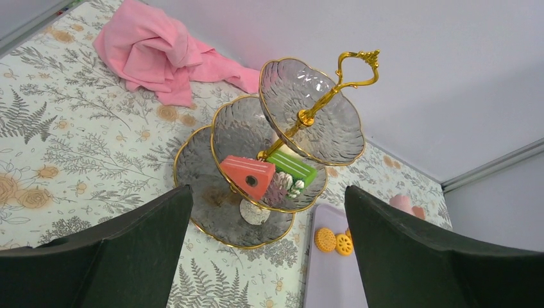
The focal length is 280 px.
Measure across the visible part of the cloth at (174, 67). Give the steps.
Real span ≈ 13.0 cm
Endpoints: (157, 95), (193, 38)
Apparent span = sqrt((193 - 157)^2 + (95 - 38)^2) = 67 px
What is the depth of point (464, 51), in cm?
60.5
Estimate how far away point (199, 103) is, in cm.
57.2
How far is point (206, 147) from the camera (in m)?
0.52
